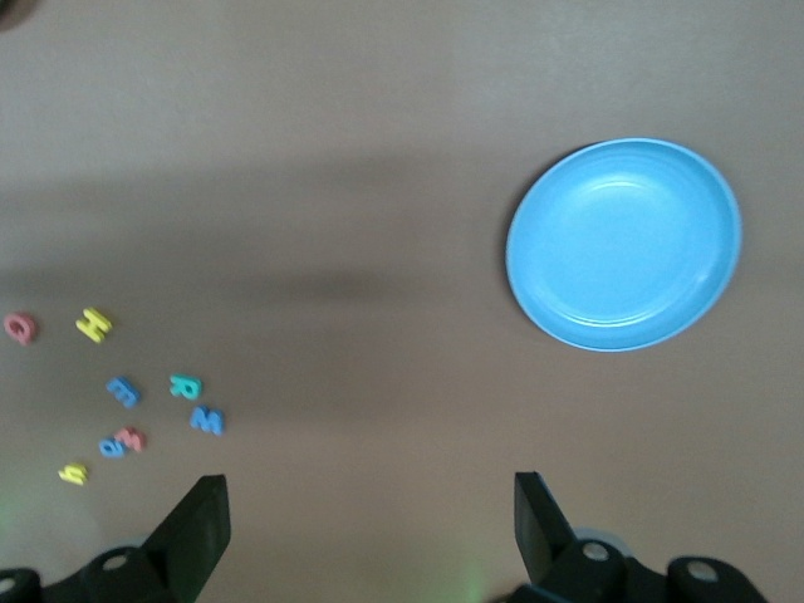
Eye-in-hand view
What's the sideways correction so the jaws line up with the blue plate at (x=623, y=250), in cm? right: 22 cm
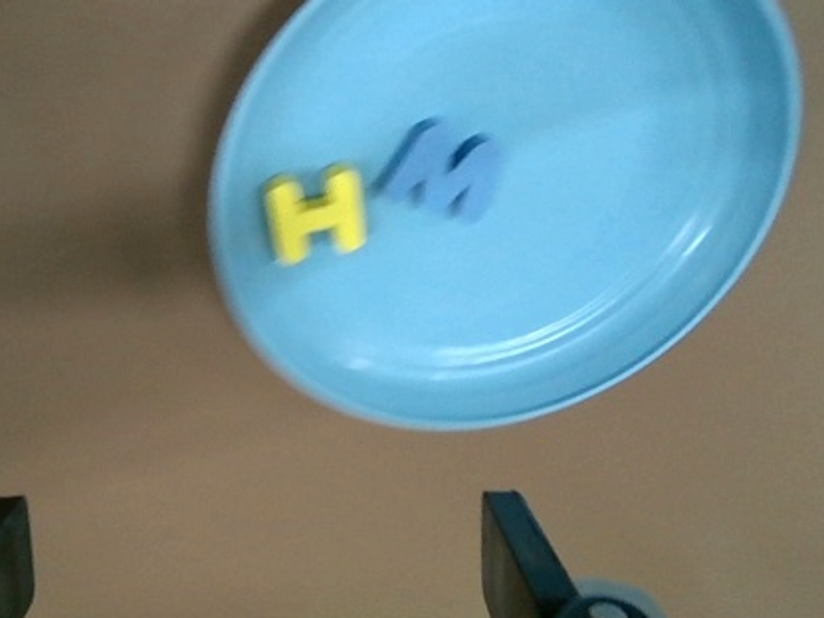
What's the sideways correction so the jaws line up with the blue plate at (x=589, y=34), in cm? right: 10 cm
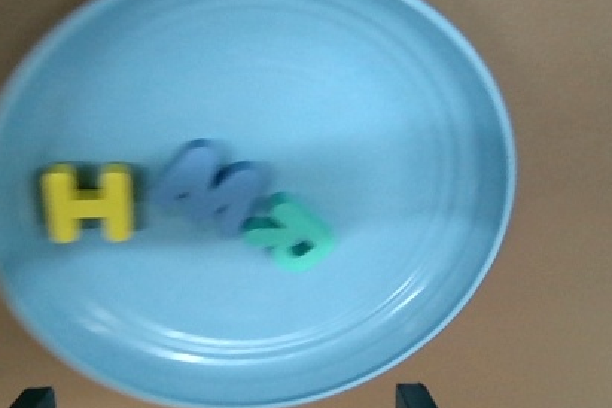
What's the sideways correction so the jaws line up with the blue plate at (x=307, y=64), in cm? right: 3 cm
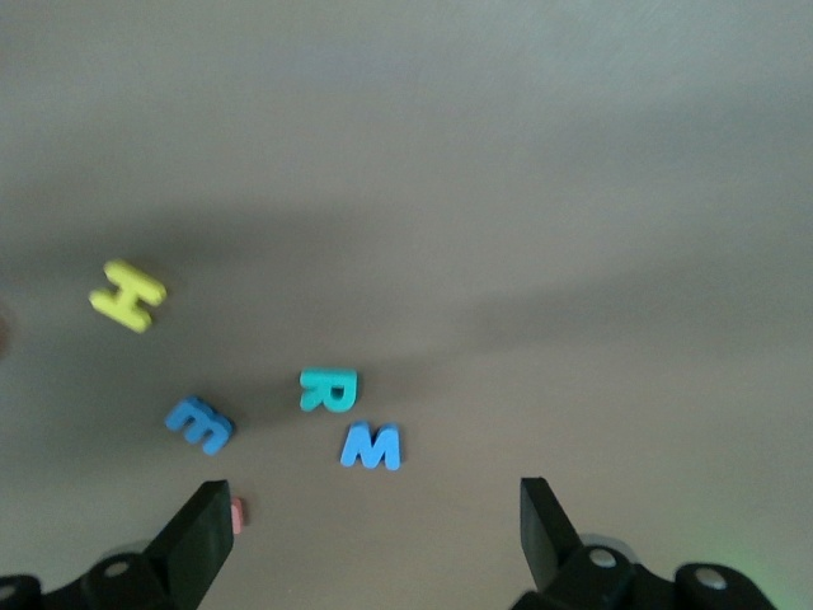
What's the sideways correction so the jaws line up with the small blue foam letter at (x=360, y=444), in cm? left: 2 cm
